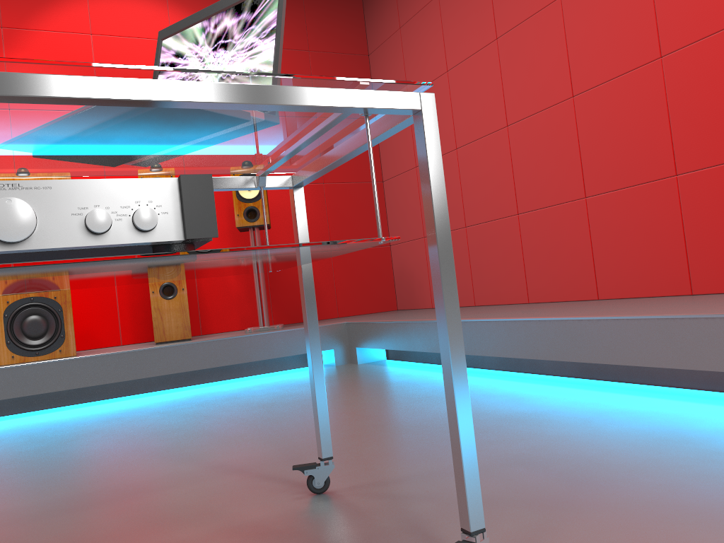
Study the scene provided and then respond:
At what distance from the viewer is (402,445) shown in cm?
166

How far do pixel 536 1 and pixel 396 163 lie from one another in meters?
1.67

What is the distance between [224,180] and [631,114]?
7.12ft

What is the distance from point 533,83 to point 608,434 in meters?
2.27

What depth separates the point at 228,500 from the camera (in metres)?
1.35

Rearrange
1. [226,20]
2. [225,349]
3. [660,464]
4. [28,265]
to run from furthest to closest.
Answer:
[225,349], [660,464], [226,20], [28,265]

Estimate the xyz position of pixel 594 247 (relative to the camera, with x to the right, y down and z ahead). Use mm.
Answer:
(1122, -118, 3029)

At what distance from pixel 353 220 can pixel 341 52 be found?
1292 millimetres

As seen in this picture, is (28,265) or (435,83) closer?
(28,265)

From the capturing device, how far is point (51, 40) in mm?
3909

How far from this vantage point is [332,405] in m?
2.38

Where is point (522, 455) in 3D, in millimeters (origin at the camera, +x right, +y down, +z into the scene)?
(368, 421, 1435)

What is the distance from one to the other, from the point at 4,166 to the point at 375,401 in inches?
63.1

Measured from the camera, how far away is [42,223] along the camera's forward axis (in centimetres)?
68

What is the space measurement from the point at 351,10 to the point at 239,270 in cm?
425

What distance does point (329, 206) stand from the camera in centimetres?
464

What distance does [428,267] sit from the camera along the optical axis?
14.4 feet

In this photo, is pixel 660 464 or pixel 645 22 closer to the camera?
pixel 660 464

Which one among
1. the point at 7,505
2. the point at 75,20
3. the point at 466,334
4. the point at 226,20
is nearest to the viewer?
the point at 226,20

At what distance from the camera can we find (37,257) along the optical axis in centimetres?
76

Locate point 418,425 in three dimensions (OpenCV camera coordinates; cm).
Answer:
(17, 46, 186)

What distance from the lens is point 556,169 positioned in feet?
10.5
